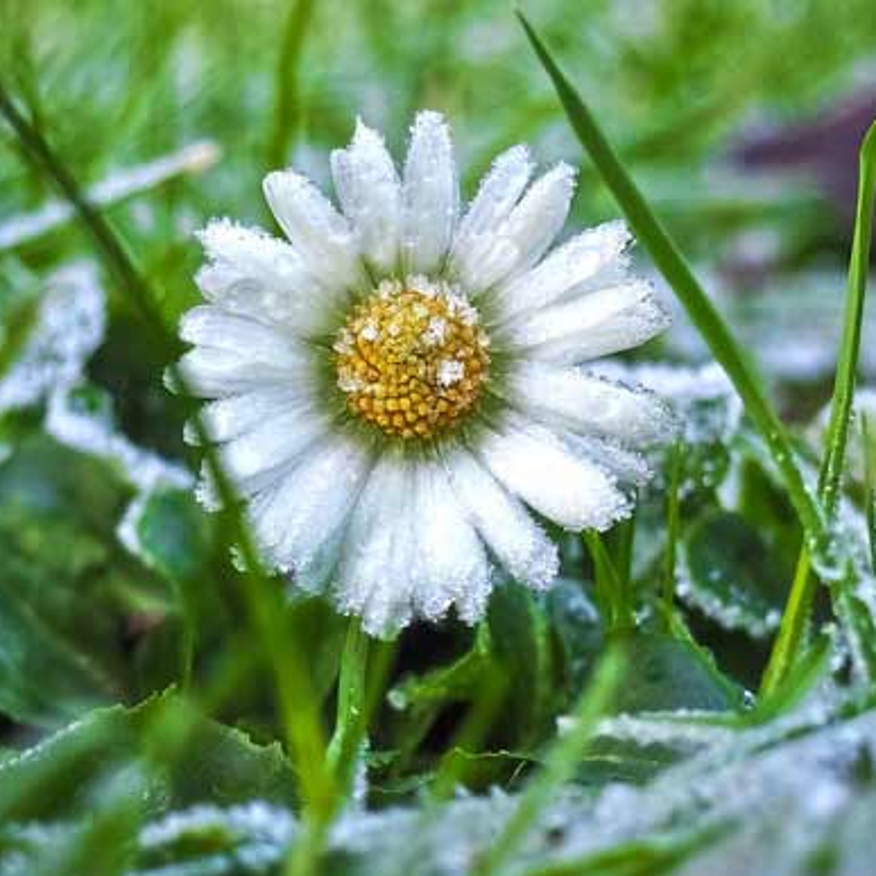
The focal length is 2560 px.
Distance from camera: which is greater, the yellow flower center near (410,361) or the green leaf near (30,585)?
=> The green leaf is farther.
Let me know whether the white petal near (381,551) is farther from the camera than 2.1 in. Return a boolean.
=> true
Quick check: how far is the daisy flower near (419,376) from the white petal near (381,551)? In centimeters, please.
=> 0.9 cm
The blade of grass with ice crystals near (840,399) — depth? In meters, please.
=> That's 0.120 m.
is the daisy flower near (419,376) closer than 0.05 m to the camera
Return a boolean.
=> false
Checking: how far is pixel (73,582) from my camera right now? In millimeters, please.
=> The camera is 145 mm from pixel (73,582).
